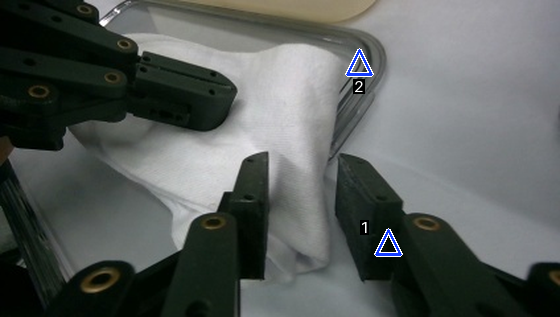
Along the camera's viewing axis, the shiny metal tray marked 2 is 0.147 m out.
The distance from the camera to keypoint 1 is 0.071 m.
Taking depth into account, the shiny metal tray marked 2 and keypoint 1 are 0.104 m apart.
